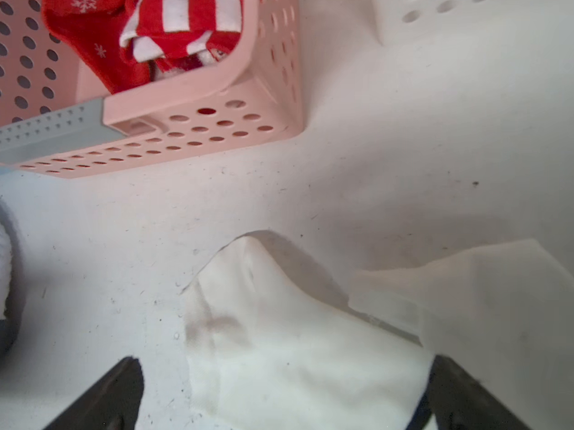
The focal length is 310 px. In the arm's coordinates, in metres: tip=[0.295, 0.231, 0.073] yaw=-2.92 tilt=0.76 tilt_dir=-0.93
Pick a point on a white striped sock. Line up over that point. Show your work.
White striped sock: at (294, 368)
Going straight down, the gripper lands at: (330, 334)
Offset right in the picture ≈ -0.019 m
Offset up in the picture ≈ -0.017 m
Picture right, in the arm's axes = (cos(yaw), sin(yaw)) = (cos(-2.92), sin(-2.92)) = (-0.976, -0.220)
Picture up, in the arm's axes = (-sin(yaw), cos(yaw)) = (0.220, -0.976)
Move = offset right × picture right + offset up × picture up = -0.019 × (-0.976, -0.220) + (-0.017) × (0.220, -0.976) = (0.015, 0.021) m
Goal = tip + move = (0.295, 0.231) + (0.015, 0.021) = (0.310, 0.252) m
Length of the move = √(0.015² + 0.021²) = 0.026 m
Already lined up (within 0.02 m)? 0.026 ≥ 0.02, so no
